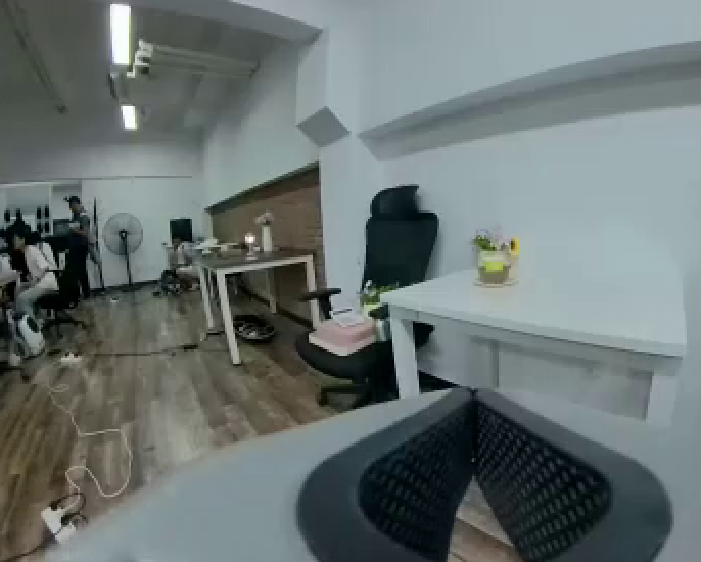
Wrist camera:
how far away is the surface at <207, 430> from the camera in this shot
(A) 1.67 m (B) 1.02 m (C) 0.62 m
A
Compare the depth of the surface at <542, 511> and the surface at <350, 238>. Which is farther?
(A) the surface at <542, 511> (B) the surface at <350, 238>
B
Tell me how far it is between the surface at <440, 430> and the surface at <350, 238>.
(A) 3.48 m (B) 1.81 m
B
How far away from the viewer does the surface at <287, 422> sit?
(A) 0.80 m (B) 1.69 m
B
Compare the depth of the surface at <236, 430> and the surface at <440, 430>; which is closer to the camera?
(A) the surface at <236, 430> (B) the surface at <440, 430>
B
